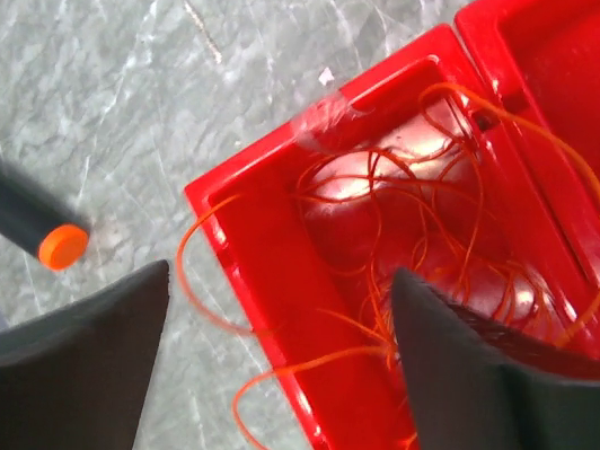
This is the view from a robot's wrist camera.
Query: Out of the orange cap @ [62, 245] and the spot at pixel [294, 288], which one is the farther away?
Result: the orange cap @ [62, 245]
